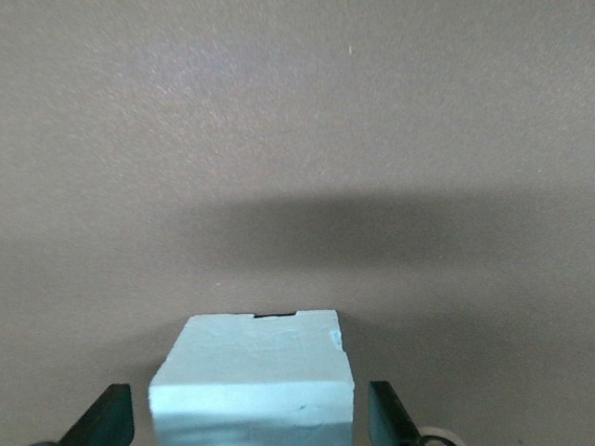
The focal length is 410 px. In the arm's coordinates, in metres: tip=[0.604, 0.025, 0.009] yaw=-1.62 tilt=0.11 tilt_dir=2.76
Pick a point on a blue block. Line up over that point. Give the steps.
Blue block: at (254, 361)
Spot straight below the gripper: (252, 409)
Offset right in the image ≈ 0.004 m
Offset up in the image ≈ 0.036 m
Image right, in the arm's axes = (cos(yaw), sin(yaw)) = (cos(-1.62), sin(-1.62)) = (-0.049, -0.999)
Image up, in the arm's axes = (-sin(yaw), cos(yaw)) = (0.999, -0.049)
Move = offset right × image right + offset up × image up = 0.004 × (-0.049, -0.999) + 0.036 × (0.999, -0.049) = (0.036, -0.006) m
New position = tip + move = (0.604, 0.025) + (0.036, -0.006) = (0.640, 0.019) m
Length of the move = √(0.036² + (-0.006)²) = 0.036 m
Lined up already (within 0.02 m)? 0.036 ≥ 0.02, so no
